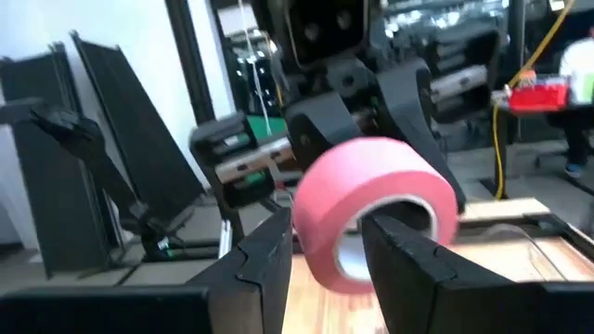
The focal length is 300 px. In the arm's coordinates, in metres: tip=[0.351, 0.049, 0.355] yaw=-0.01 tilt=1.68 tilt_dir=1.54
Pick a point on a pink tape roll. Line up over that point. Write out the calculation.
Pink tape roll: at (372, 173)
Where the gripper would land: (332, 219)
Offset right in the image ≈ 0.014 m
Offset up in the image ≈ -0.014 m (as if seen from straight overhead; perspective puts the point's pixel above the landing spot)
Image right, in the arm's axes = (cos(yaw), sin(yaw)) = (cos(-0.01), sin(-0.01)) = (1.000, -0.010)
Image up, in the arm's axes = (-sin(yaw), cos(yaw)) = (0.010, 1.000)
Move = offset right × image right + offset up × image up = 0.014 × (1.000, -0.010) + (-0.014) × (0.010, 1.000) = (0.014, -0.014) m
Goal = tip + move = (0.351, 0.049) + (0.014, -0.014) = (0.365, 0.035) m
Distance to move = √(0.014² + (-0.014)²) = 0.01980 m
Lined up to begin with (within 0.02 m)? 0.01980 < 0.02, so yes
